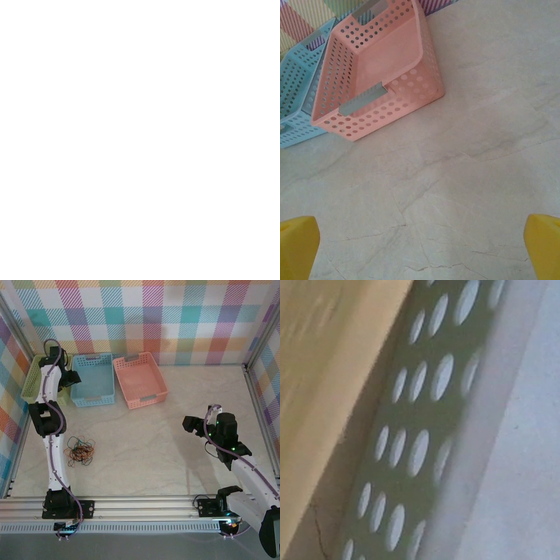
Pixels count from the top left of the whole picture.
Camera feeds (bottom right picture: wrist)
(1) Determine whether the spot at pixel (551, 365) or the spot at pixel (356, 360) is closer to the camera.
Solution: The spot at pixel (356, 360).
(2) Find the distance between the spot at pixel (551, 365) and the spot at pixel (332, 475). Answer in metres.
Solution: 0.072 m.
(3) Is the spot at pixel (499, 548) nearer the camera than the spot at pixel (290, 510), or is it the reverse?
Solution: The spot at pixel (290, 510).
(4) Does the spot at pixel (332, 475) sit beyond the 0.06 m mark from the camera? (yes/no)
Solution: Yes.
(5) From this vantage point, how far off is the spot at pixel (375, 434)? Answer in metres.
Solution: 0.147 m.
